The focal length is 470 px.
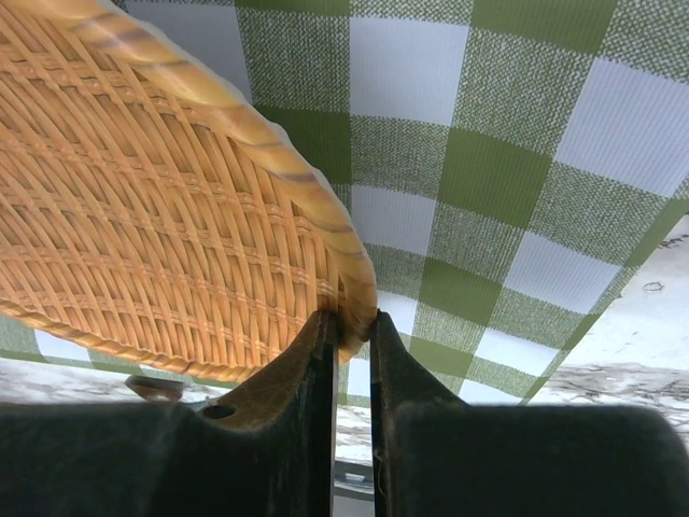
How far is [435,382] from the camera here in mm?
86

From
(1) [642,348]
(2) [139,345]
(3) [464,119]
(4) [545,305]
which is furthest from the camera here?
(2) [139,345]

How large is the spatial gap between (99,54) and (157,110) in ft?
0.06

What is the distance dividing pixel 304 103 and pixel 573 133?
0.207 feet

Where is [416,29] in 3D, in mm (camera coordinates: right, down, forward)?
(15, -48, 97)

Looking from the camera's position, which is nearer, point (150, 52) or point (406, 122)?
point (150, 52)

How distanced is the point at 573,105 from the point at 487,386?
0.14 metres

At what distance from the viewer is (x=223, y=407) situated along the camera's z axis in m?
0.07

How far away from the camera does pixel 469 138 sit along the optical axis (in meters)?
0.11

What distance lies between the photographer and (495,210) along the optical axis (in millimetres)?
126

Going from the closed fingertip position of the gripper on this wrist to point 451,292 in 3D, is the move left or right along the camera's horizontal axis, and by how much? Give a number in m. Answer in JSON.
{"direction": "right", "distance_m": 0.034}

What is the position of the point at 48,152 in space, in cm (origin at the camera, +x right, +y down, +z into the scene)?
(-8.3, -3.0, 13.5)

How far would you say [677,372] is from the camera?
184 millimetres

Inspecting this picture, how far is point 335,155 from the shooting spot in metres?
0.13

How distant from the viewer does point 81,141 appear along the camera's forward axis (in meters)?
0.13

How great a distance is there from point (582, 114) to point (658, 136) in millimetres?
15

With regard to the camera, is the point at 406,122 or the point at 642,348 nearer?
the point at 406,122

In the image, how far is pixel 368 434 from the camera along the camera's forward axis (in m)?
0.31

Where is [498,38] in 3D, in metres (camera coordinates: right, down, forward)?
(0.032, -0.045, 0.093)

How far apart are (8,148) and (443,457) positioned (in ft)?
0.50

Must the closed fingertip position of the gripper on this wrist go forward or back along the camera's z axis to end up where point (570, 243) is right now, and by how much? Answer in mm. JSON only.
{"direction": "back", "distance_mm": 31}

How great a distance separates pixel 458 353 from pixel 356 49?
0.13m

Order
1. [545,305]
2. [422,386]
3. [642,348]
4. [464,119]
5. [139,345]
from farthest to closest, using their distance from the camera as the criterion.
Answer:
[139,345], [642,348], [545,305], [464,119], [422,386]

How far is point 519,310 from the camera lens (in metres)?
0.15

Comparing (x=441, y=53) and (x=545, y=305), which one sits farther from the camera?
(x=545, y=305)

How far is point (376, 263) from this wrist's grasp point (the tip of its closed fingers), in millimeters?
23

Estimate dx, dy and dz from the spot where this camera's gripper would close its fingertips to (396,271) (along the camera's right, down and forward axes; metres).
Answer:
(0.015, -0.015, 0.013)
